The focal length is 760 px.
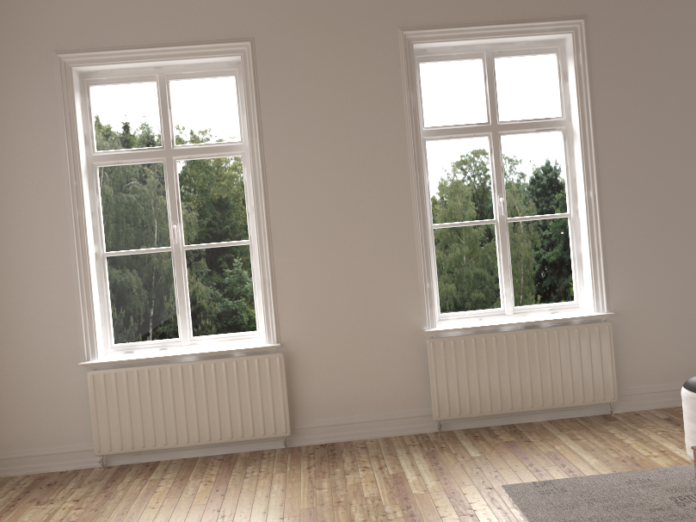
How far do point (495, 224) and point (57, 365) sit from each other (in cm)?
298

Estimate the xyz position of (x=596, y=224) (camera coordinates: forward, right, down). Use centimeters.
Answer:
(499, 164, -24)

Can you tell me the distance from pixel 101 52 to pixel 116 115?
42 cm

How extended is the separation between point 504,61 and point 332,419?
264cm

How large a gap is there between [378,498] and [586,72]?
3.01 metres

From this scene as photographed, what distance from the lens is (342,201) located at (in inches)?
192

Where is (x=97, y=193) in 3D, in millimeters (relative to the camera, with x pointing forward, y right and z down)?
(4988, -1630, -443)

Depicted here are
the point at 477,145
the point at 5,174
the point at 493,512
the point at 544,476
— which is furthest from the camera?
the point at 477,145

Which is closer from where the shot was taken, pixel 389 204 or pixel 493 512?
pixel 493 512

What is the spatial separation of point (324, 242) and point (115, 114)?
1607 mm

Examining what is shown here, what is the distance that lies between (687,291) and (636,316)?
1.28ft

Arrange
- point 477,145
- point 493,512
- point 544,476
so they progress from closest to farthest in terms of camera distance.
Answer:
point 493,512, point 544,476, point 477,145

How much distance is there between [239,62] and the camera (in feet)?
16.4

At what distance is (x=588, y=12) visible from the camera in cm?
493

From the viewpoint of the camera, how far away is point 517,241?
517 cm

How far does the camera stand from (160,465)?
4.76m

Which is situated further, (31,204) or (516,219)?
(516,219)

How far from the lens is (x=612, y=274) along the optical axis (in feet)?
16.4

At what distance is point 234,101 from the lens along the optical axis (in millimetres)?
5031

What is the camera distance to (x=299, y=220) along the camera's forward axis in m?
4.88

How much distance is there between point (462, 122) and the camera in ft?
16.8

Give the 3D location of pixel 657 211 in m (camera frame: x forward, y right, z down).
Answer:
(5.01, 2.05, -0.33)

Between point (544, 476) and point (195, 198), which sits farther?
point (195, 198)
